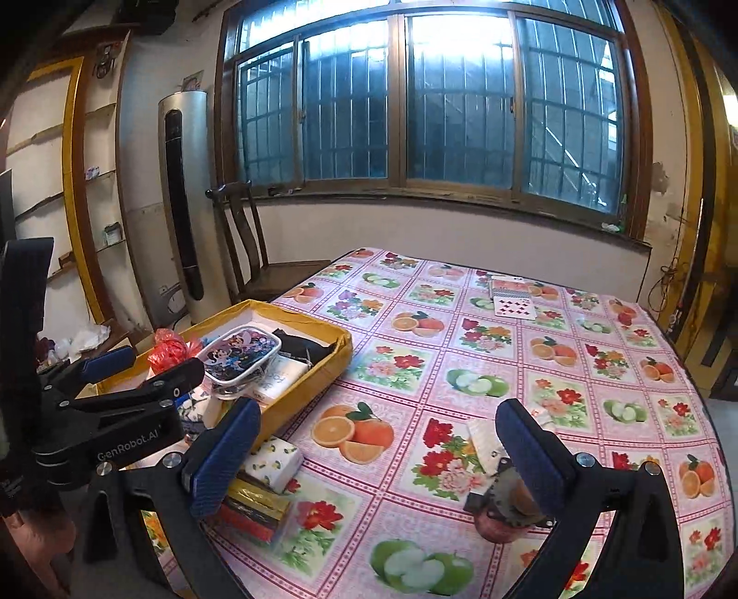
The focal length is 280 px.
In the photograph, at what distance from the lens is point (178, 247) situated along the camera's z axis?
1516 mm

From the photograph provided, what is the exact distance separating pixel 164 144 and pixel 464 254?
1934mm

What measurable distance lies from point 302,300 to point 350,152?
4.608 feet

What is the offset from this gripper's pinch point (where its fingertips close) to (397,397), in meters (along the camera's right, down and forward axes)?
(0.025, 0.063, 0.213)

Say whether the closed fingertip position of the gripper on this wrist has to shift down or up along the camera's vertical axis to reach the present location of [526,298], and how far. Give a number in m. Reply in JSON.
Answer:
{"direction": "up", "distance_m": 0.077}

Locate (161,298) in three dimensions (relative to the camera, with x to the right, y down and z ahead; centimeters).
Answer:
(-165.4, -14.6, 172.1)

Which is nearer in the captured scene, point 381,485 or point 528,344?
point 381,485

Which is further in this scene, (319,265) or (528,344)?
(319,265)

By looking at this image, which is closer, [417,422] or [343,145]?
[417,422]

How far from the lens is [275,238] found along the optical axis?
5.725ft

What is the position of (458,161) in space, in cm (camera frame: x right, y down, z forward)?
(44.6, -85.2, 133.8)

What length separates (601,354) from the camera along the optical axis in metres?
0.39

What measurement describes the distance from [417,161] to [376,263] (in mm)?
1047

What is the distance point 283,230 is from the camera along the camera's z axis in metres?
1.69

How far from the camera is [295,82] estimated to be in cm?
125.8

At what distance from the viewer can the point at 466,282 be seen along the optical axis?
0.64 metres

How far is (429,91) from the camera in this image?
3.876ft

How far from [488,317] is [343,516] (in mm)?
428

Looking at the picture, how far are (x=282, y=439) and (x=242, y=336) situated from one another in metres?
0.12

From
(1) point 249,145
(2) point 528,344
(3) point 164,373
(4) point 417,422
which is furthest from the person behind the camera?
(1) point 249,145

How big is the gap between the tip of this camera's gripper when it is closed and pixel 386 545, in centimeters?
16.7

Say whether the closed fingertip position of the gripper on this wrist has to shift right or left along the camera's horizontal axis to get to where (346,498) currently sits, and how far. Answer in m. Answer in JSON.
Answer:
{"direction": "left", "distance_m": 0.029}

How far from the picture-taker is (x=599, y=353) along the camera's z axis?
1.290 feet

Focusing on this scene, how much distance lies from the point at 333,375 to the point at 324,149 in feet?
5.64

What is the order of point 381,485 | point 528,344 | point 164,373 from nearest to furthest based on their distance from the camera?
point 164,373 → point 381,485 → point 528,344

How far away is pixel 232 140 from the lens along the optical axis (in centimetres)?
161.2

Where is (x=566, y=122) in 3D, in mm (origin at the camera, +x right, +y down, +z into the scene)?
(1008, -1037, 981)
